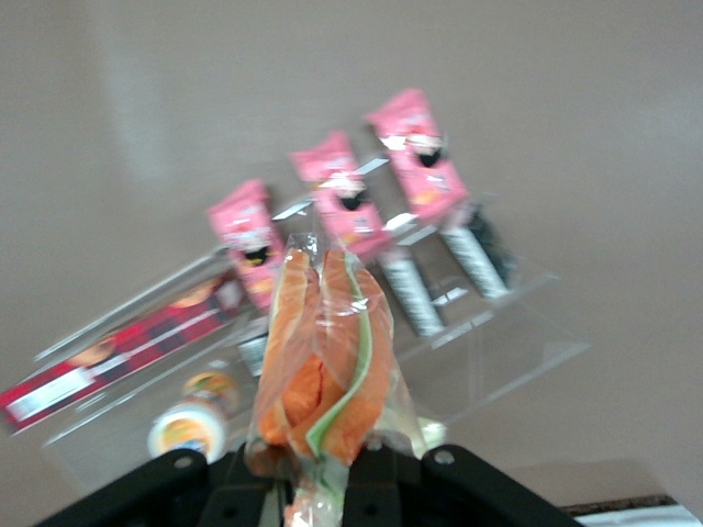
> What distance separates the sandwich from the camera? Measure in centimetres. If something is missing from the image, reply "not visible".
13.2
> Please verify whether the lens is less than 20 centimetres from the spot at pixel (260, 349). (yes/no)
no
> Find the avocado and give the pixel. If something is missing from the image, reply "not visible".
not visible
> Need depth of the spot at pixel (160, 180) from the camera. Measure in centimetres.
47.8
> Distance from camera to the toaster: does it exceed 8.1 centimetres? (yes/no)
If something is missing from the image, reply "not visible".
not visible
